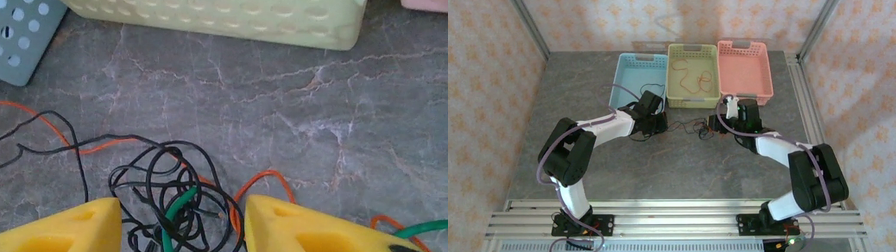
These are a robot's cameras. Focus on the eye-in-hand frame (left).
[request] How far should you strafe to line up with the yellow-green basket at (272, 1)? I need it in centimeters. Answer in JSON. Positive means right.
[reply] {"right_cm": 3.9}
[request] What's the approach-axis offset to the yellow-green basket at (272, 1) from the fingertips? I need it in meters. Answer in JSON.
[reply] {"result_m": 0.076}
